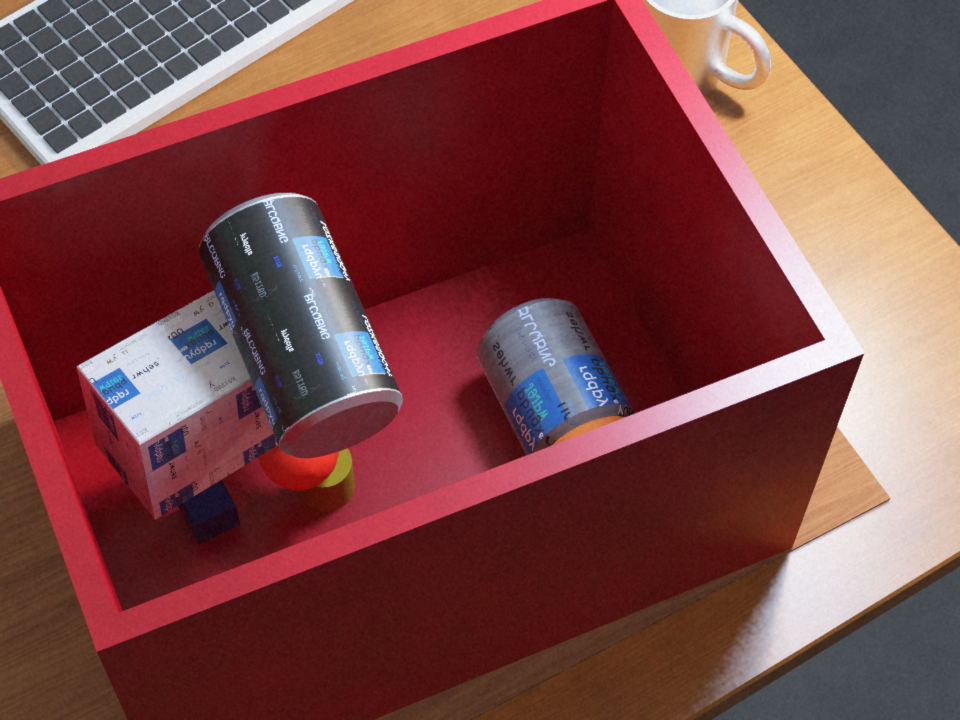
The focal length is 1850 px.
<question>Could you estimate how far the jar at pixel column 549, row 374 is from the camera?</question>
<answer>Roughly 41.1 inches.</answer>
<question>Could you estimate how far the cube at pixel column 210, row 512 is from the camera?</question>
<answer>Roughly 41.0 inches.</answer>
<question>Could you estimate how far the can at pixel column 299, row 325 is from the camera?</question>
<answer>Roughly 35.4 inches.</answer>
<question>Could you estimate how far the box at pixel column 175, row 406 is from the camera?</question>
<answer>Roughly 36.6 inches.</answer>
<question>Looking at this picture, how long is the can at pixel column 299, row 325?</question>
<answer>Roughly 5.2 inches.</answer>
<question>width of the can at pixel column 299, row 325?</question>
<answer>Roughly 2.5 inches.</answer>
